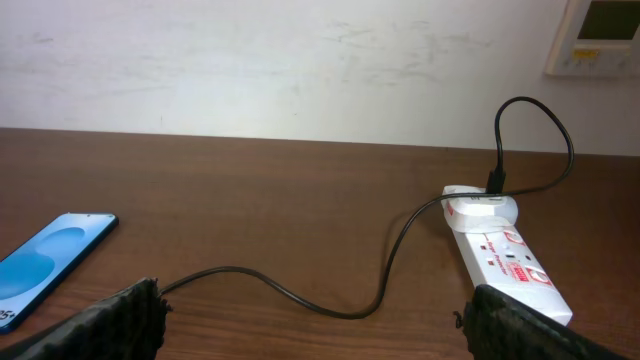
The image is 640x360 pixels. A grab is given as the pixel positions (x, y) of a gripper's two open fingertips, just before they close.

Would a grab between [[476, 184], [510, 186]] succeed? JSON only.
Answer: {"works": true}

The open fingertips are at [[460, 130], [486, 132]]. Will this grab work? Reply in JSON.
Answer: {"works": false, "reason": "finger_hits_object"}

